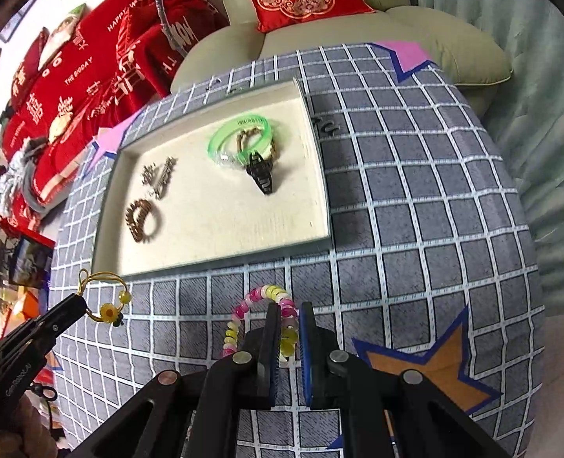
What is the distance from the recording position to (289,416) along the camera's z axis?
0.157m

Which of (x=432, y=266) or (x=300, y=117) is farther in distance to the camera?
(x=300, y=117)

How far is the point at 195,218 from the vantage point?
24.7 cm

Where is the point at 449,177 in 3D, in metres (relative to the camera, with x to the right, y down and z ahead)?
(0.168, -0.056, 0.197)

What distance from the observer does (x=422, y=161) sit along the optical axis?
0.688 feet

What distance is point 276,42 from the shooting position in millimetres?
568

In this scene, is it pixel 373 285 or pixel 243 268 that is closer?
pixel 373 285

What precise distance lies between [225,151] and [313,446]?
1.031ft

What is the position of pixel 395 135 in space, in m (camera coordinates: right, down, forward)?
(0.121, -0.104, 0.228)

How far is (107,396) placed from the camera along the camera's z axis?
203 mm

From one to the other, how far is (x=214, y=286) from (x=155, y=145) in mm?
248

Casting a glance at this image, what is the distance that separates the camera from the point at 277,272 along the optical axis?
20.5cm

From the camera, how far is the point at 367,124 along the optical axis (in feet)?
0.788

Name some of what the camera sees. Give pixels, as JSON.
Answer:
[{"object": "bead bracelet", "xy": [255, 300]}]

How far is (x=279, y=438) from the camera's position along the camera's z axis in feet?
0.493

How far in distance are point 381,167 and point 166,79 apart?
80.9 cm

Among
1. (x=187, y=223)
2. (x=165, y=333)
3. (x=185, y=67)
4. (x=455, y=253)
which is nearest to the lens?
(x=455, y=253)

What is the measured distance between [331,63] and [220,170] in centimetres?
23.5
